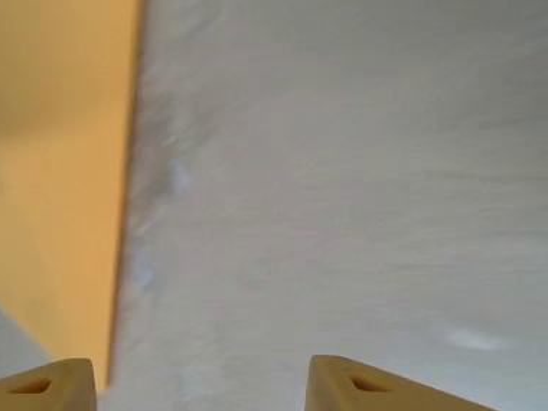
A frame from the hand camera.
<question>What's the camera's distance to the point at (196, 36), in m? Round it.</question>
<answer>Roughly 0.18 metres.</answer>
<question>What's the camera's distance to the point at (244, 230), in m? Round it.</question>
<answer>Roughly 0.18 metres.</answer>
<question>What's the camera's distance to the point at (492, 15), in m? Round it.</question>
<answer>Roughly 0.13 metres.</answer>
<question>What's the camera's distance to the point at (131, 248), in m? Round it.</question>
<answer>Roughly 0.21 metres.</answer>
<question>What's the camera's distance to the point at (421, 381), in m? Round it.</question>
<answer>Roughly 0.16 metres.</answer>
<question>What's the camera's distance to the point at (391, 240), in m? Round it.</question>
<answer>Roughly 0.16 metres.</answer>
